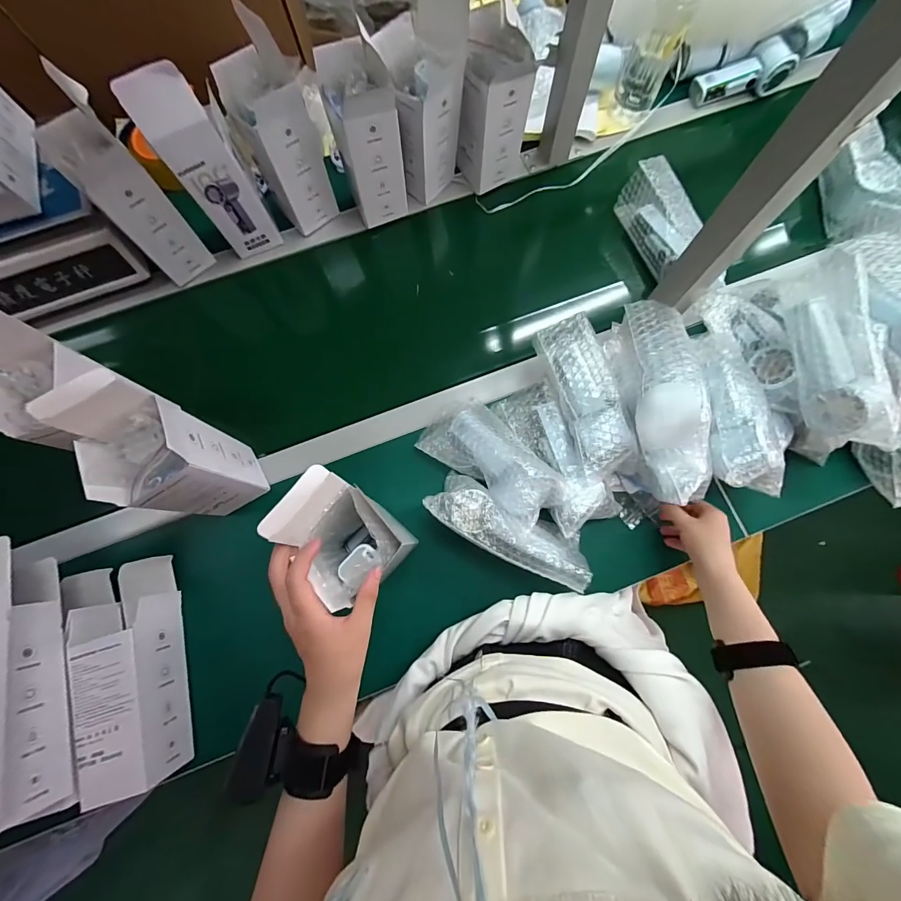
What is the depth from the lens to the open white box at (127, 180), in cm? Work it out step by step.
Edge pixels: (40, 60), (202, 272)
Actual size across the line of sight ≈ 34.9 cm
Apparent size = √((202 - 40)² + (272 - 60)²) = 267 px
Focal length ≈ 400 px
Distance from the camera = focal length · actual size / apparent size = 400 · 34.9 / 267 = 52.3 cm
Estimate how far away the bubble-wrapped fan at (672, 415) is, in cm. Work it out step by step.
Edge pixels: (648, 300), (689, 503)
Actual size across the line of sight ≈ 24.2 cm
Apparent size = √((689 - 648)² + (503 - 300)²) = 207 px
Distance from the camera = focal length · actual size / apparent size = 400 · 24.2 / 207 = 46.8 cm
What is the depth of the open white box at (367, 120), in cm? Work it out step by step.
Edge pixels: (339, 40), (395, 220)
Actual size across the line of sight ≈ 26.1 cm
Apparent size = √((395 - 339)² + (220 - 40)²) = 189 px
Distance from the camera = focal length · actual size / apparent size = 400 · 26.1 / 189 = 55.2 cm
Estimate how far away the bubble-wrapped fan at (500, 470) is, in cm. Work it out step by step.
Edge pixels: (440, 419), (551, 502)
Actual size across the line of sight ≈ 17.6 cm
Apparent size = √((551 - 440)² + (502 - 419)²) = 139 px
Distance from the camera = focal length · actual size / apparent size = 400 · 17.6 / 139 = 50.6 cm
